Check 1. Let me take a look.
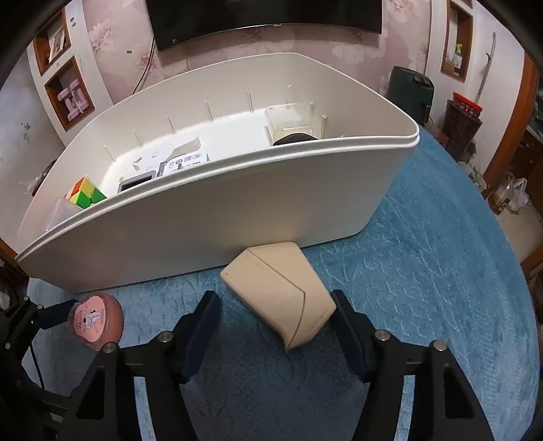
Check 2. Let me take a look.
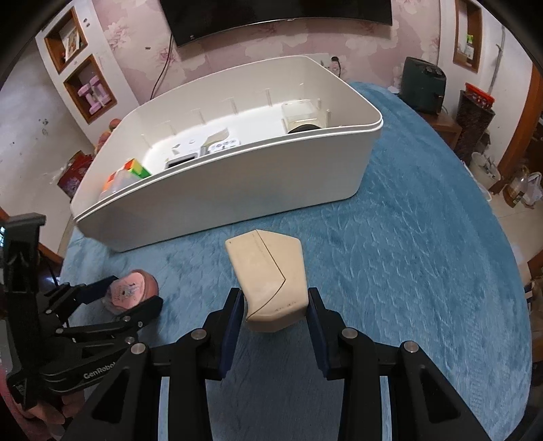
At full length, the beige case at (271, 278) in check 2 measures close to 59 mm.
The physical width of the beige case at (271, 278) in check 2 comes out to 36 mm.
